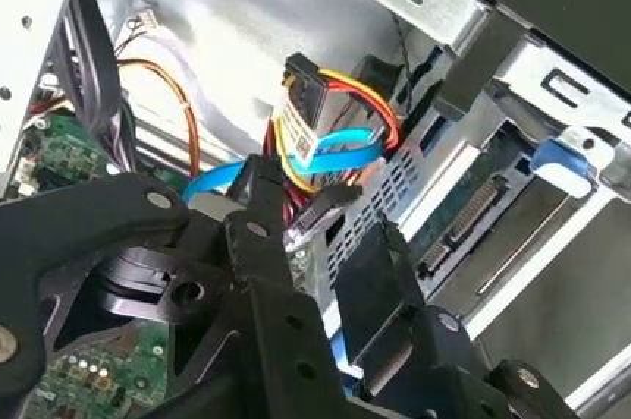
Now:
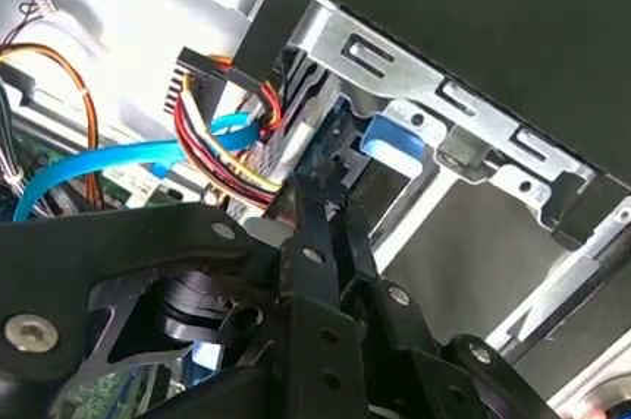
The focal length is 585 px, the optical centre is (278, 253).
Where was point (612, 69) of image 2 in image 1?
out of view
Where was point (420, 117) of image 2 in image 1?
[591, 142]
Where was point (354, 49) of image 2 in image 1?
[553, 82]
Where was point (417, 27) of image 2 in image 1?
[622, 63]
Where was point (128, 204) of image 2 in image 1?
hidden
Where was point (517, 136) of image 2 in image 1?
out of view
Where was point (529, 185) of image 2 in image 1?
out of view
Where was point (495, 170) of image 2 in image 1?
out of view
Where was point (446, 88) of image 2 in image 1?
out of view
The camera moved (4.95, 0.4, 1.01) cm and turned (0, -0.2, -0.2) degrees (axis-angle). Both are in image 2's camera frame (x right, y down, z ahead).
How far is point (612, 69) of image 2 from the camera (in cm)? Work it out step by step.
In image 1: out of view, so can't triangulate
Depth by eye ≈ 12.3 cm
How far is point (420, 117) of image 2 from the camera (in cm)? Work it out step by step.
In image 1: (591, 142)
Lens distortion: small
With the camera's turn undone = (591, 142) rotated by (0, 0.2, 0.2) degrees = (594, 143)
Parallax in x = 594 - 420 = 174 px
Pixels from centre = 594 - 278 = 316 px
Depth = (focal length * move right - pixels from centre * move ahead) / parallax = (585 * 4.95 - 316 * 1.01) / 174 = (2895.75 - 319.16) / 174 = 2576.59 / 174 = 14.8 cm
